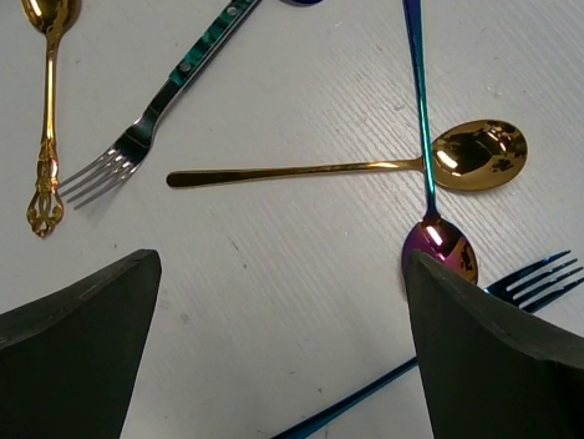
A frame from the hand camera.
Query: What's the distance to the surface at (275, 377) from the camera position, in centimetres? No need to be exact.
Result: 28 centimetres
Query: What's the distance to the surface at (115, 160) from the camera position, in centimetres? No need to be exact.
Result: 31 centimetres
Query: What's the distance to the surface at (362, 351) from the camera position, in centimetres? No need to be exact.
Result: 27 centimetres
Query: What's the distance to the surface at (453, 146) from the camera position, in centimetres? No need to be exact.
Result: 26 centimetres
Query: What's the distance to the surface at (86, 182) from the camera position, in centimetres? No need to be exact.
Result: 32 centimetres
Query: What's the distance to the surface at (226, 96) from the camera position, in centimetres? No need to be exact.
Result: 31 centimetres
